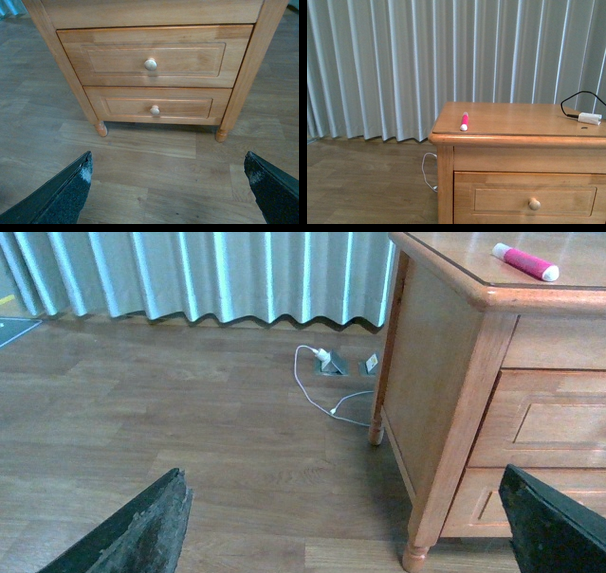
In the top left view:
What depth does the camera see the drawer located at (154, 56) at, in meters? Approximately 0.386 m.
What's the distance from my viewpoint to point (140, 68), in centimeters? Maybe 41.4 cm.
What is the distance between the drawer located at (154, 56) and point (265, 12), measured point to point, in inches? My estimate is 8.0 in.
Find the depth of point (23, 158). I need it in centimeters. 66.0 cm or so.
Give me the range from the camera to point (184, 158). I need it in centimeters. That's 60.8 cm.
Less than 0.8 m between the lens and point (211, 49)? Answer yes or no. Yes
